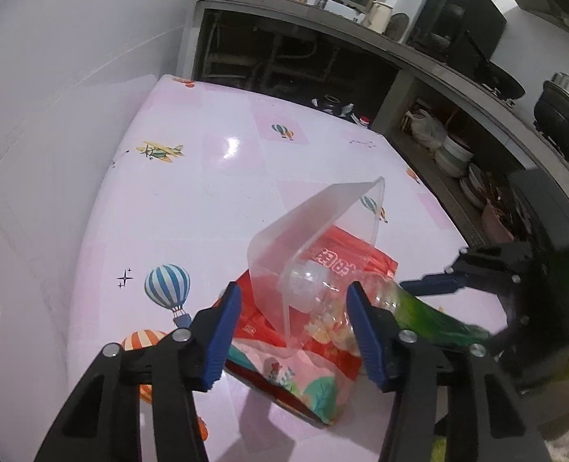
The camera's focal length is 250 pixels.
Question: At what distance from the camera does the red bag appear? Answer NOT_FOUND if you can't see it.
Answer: 7.0 in.

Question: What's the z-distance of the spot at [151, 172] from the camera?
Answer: 10.5 in.

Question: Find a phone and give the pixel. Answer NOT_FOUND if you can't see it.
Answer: NOT_FOUND

